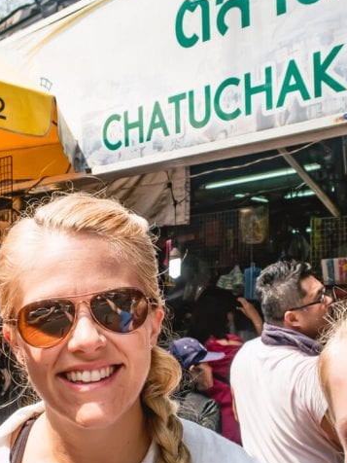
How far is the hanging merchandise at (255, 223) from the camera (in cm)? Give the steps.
Endpoints: (253, 206), (253, 245)
True span ≈ 34.6 cm
Apparent span = 245 - 206 = 39 px
Focal length ≈ 660 px
Depth = focal length * true span / apparent span = 660 * 34.6 / 39 = 585.5 cm
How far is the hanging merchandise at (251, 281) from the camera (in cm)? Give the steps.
Endpoints: (254, 262), (247, 298)
True span ≈ 32.0 cm
Apparent span = sqrt((254 - 247)^2 + (298 - 262)^2) = 37 px
Depth = focal length * true span / apparent span = 660 * 32.0 / 37 = 570.8 cm
